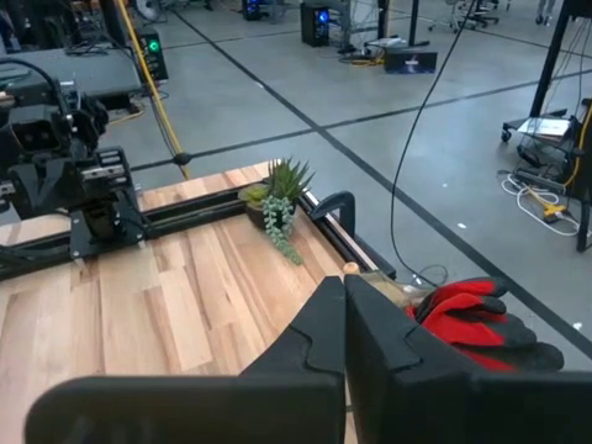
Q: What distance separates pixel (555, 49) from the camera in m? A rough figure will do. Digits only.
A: 2.6
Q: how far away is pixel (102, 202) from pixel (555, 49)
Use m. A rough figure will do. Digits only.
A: 3.0
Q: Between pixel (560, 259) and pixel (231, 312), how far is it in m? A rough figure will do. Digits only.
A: 1.9
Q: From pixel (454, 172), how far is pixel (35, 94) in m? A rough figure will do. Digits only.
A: 2.5
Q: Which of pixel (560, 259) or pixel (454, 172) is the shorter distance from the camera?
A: pixel (560, 259)
